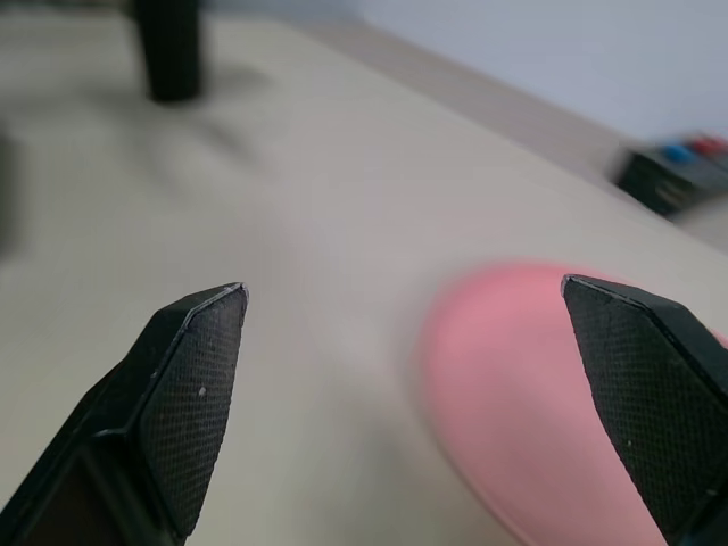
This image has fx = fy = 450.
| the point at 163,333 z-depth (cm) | 7 |
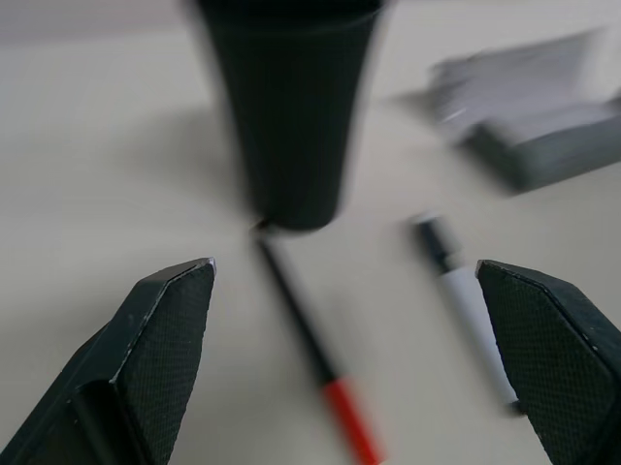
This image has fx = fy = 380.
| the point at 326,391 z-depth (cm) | 15 |
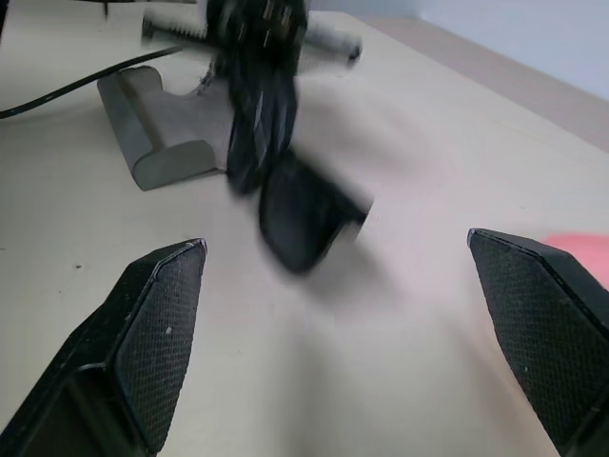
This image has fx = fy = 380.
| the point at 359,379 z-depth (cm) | 18 |
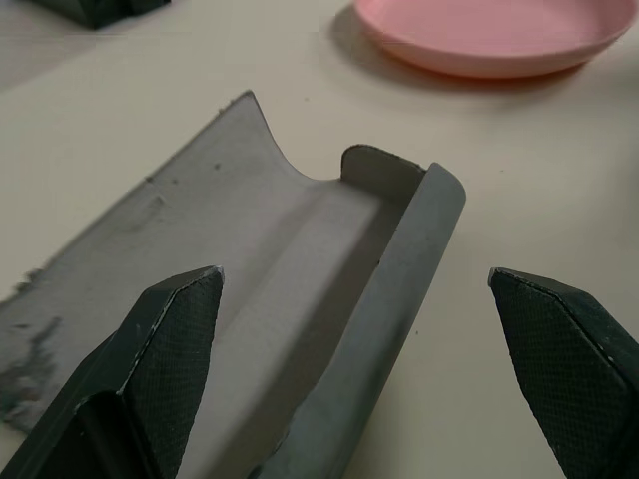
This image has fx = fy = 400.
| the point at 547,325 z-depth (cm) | 8 |
